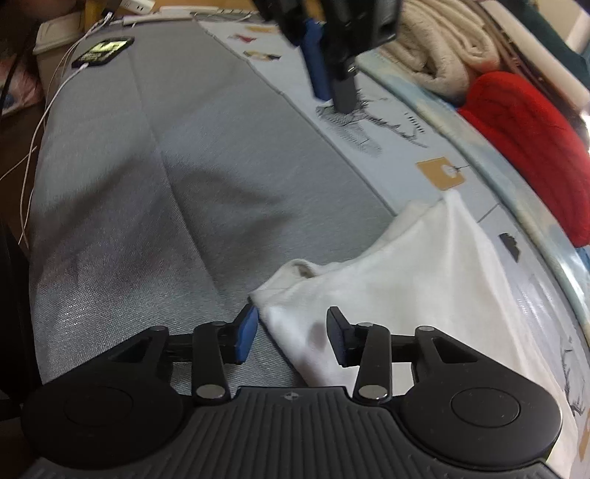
What's the z-distance of the surface at (188, 101) from the camera in millimetres?
Answer: Around 305 mm.
depth of the surface at (280, 193)
Answer in millimetres.
Answer: Close to 256 mm.
Which is further off, the surface at (299, 354) or the surface at (401, 118)?
Answer: I think the surface at (401, 118).
Is the surface at (256, 363) farther from the camera than the surface at (288, 249), or is it the other way around?
Answer: Looks like the surface at (288, 249).
Please compute the straight-line distance between the surface at (61, 306) and the surface at (401, 118). Answer in millimetres.
Answer: About 574 mm.
In this picture, how far from the camera is the surface at (61, 306) in millimetres?
Answer: Somewhere near 141 mm.
